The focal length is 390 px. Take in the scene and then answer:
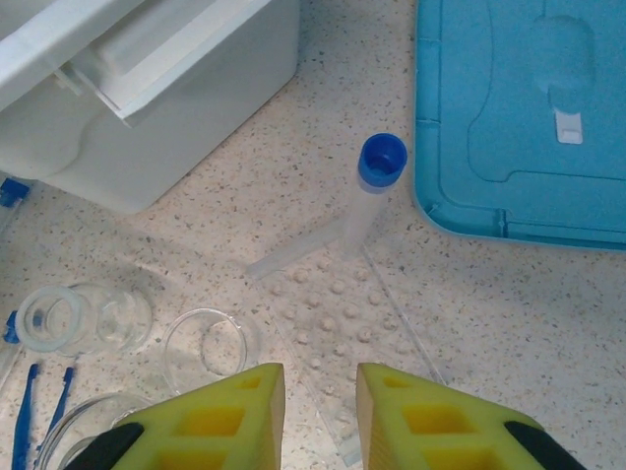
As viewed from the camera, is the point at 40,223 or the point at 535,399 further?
the point at 40,223

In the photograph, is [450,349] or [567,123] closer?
[450,349]

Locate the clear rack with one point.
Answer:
(333, 304)

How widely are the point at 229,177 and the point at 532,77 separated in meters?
0.257

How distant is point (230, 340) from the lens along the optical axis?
26.9 centimetres

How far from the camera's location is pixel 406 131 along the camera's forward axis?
305mm

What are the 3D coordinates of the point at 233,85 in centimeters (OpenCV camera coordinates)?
(-5.1, -9.6, 24.7)

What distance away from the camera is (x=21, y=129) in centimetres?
15.3

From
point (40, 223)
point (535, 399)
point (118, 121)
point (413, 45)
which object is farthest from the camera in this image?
point (413, 45)

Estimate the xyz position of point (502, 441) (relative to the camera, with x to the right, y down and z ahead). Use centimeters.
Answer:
(2.8, 3.1, 5.7)

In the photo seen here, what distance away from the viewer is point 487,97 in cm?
30.6

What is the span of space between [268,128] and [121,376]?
21.2 cm

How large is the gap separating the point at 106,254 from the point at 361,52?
0.851 ft

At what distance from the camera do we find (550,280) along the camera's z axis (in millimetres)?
275

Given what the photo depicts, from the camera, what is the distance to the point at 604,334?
0.265 meters

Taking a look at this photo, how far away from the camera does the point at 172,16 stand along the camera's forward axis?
157 millimetres

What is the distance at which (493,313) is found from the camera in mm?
270

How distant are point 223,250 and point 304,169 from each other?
8.7cm
